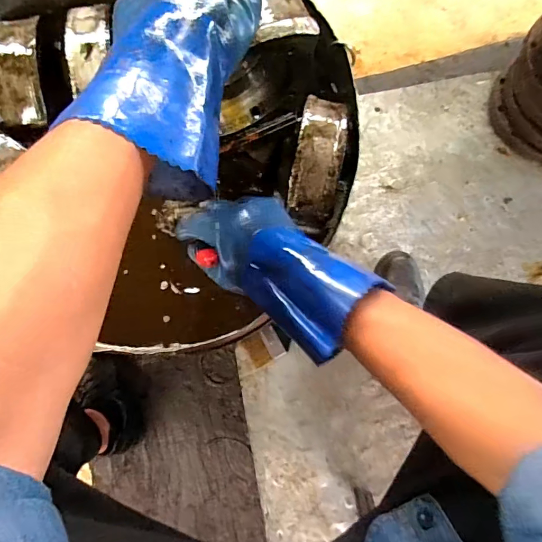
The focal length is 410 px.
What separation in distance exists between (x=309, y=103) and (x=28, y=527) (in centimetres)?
51.7

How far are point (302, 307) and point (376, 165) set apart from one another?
679 millimetres

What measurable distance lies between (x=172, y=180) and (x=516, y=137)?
93.5cm

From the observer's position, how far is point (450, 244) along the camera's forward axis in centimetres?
92.5

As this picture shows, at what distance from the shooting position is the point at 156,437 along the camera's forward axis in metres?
0.845

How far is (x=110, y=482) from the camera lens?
0.825 metres

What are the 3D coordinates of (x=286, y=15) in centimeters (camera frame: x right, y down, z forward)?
(1.4, -22.1, 35.5)

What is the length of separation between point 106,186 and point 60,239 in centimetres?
4.4

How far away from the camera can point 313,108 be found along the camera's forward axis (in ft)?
1.743

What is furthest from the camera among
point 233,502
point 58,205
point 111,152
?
point 233,502

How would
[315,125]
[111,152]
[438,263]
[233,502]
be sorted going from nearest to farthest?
[111,152], [315,125], [233,502], [438,263]

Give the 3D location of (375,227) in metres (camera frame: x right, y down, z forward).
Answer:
(0.231, -0.096, 0.911)

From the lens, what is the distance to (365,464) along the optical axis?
83.0cm

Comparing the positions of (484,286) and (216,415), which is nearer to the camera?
(484,286)

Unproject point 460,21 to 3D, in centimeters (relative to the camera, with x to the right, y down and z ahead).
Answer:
(49.4, -64.9, 106.5)

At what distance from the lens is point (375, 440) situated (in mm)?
829

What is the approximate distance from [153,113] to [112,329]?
349 mm

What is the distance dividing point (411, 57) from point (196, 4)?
3.019 feet

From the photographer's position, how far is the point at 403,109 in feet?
3.152

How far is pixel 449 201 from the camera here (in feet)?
3.084

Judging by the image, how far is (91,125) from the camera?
23.2cm

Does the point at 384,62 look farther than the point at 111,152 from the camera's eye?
Yes

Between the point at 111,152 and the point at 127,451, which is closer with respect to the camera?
the point at 111,152
